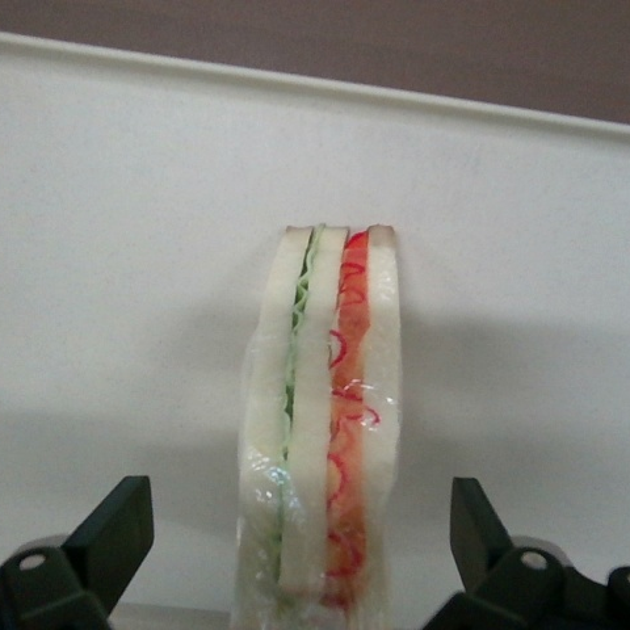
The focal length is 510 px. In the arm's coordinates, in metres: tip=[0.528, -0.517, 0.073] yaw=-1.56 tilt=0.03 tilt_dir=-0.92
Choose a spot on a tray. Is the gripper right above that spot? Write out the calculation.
Tray: at (110, 193)
Spot straight below the gripper: (305, 484)
Gap right in the image ~ -0.082 m
Gap up in the image ~ 0.098 m
Image right, in the arm's axes = (cos(yaw), sin(yaw)) = (cos(-1.56), sin(-1.56)) = (0.011, -1.000)
Image up, in the arm's axes = (-sin(yaw), cos(yaw)) = (1.000, 0.011)
Move = gap right * image right + gap up * image up = -0.082 * (0.011, -1.000) + 0.098 * (1.000, 0.011) = (0.097, 0.083) m
New position = tip + move = (0.528, -0.517) + (0.097, 0.083) = (0.625, -0.434) m
Distance to move = sqrt(0.097**2 + 0.083**2) = 0.128 m
Lined up (within 0.02 m)? 0.128 >= 0.02, so no
